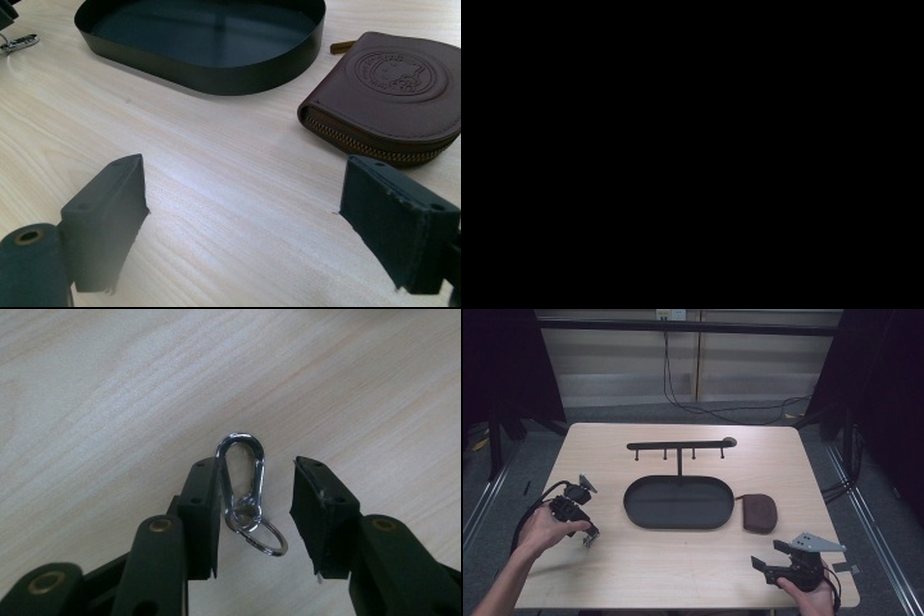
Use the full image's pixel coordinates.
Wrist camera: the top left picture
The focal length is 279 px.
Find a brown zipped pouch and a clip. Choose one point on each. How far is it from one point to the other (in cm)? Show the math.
Brown zipped pouch: pixel (396, 96), depth ≈ 17.1 cm
Clip: pixel (12, 42), depth ≈ 36.7 cm
Gap across the image ≈ 40.0 cm
Depth gap = 36.7 − 17.1 = 19.6 cm
Straight-line distance = √(gap across the image² + depth gap²) = √(40.0² + 19.6²) = 44.5 cm
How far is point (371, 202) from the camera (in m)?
0.081
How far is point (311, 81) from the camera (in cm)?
23.1
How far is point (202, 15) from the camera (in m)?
0.325
